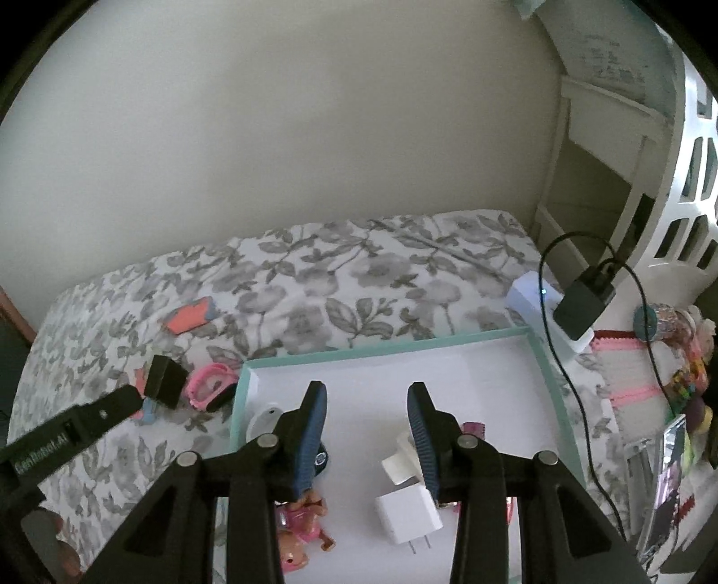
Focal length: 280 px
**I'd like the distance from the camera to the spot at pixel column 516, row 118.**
0.318 m

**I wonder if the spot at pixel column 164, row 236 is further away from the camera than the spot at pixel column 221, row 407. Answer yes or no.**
yes

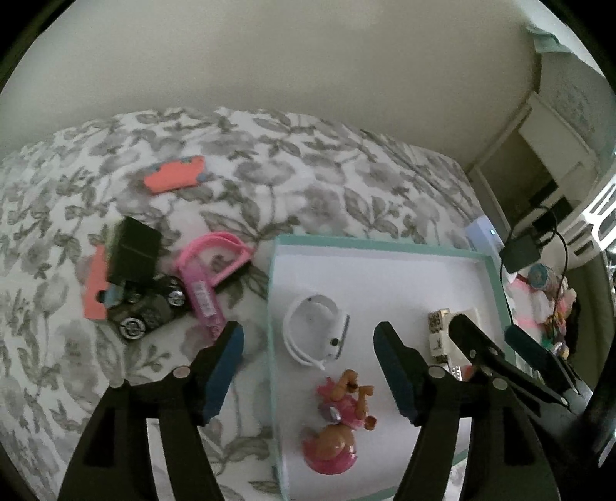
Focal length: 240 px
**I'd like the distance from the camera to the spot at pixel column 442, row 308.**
0.234 m

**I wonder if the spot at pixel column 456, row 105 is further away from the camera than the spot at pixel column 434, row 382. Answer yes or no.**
yes

